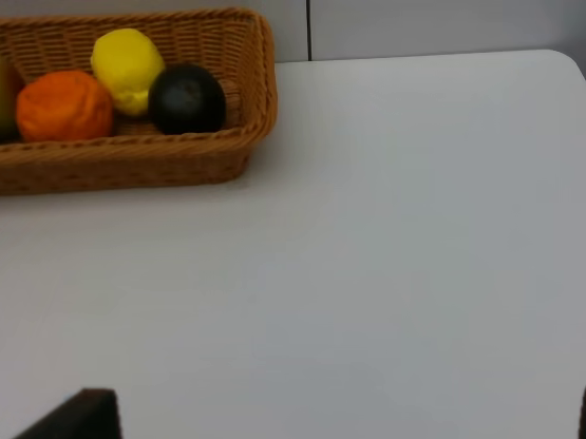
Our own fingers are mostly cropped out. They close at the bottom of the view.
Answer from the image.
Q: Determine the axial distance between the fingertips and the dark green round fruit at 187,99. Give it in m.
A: 0.423 m
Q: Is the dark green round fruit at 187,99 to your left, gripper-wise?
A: Yes
